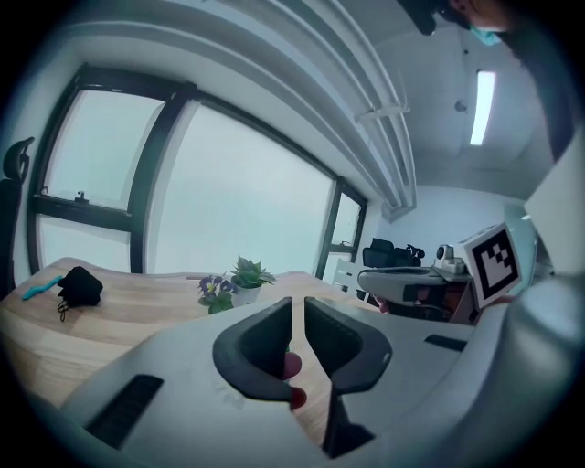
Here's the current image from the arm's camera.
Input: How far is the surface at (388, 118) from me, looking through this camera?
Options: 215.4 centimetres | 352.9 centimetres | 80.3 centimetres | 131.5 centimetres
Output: 80.3 centimetres
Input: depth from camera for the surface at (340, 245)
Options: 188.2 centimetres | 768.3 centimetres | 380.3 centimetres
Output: 188.2 centimetres
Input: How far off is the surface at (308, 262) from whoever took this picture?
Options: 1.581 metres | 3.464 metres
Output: 1.581 metres
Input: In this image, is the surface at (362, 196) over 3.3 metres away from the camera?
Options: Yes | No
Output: No
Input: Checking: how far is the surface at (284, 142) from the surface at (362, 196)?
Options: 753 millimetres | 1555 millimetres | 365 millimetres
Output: 1555 millimetres
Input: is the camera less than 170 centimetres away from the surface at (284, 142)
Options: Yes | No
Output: Yes
